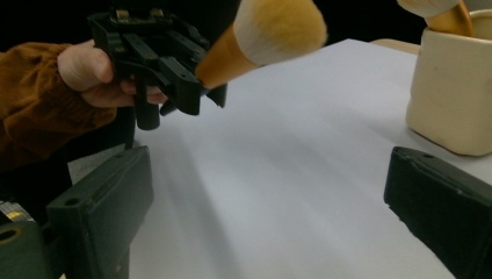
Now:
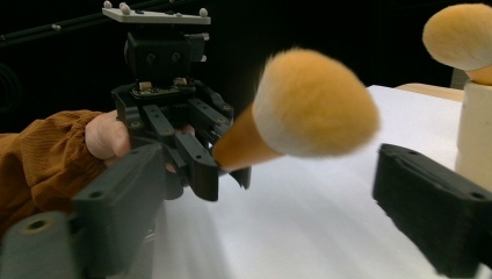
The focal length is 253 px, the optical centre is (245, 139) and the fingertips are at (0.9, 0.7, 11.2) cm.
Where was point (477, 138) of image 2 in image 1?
[425, 83]
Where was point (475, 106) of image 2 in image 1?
[428, 52]
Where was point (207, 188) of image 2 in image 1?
[190, 103]
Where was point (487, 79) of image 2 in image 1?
[442, 26]
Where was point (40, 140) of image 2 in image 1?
[7, 71]
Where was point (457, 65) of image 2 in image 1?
[418, 12]
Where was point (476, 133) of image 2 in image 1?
[425, 78]
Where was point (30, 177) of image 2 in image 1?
[1, 108]
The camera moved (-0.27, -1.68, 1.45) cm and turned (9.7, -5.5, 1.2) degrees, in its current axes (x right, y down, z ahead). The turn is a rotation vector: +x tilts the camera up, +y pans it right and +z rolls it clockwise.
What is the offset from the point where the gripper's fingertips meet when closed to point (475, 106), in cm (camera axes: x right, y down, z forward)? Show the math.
In image 1: (428, 52)
Lens distortion: small
With the camera's turn undone = (428, 52) rotated by (-9.7, 5.5, -1.2) degrees = (457, 89)
Disparity in x = 457 - 475 = -18 px
Pixels from centre = 457 - 245 = 212 px
Depth = (focal length * move right - pixels from centre * move ahead) / disparity = (253 * (-0.27) - 212 * 1.45) / (-18) = (-68.31 - 307.4) / (-18) = -375.71 / (-18) = 20.9 cm
Right of the camera: about 19.2 cm
Down from the camera: about -2.7 cm
From the fingertips = (right, down, depth) - fingertips = (19.2, -2.7, 20.9) - (0.9, 0.7, 11.2) = (18.3, -3.4, 9.7) cm
If I closed now, would that point be between the fingertips? no
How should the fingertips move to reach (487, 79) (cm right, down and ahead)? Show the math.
In image 1: (442, 26)
Lens distortion: small
With the camera's turn undone = (442, 26) rotated by (-9.7, 5.5, -1.2) degrees = (468, 63)
Disparity in x = 468 - 487 = -19 px
Pixels from centre = 468 - 245 = 223 px
Depth = (focal length * move right - pixels from centre * move ahead) / disparity = (253 * (-0.27) - 223 * 1.45) / (-19) = (-68.31 - 323.35) / (-19) = -391.66 / (-19) = 20.6 cm
Right of the camera: about 19.9 cm
Down from the camera: about -4.9 cm
From the fingertips = (right, down, depth) - fingertips = (19.9, -4.9, 20.6) - (0.9, 0.7, 11.2) = (19.0, -5.6, 9.4) cm
If I closed now, would that point be between the fingertips? no
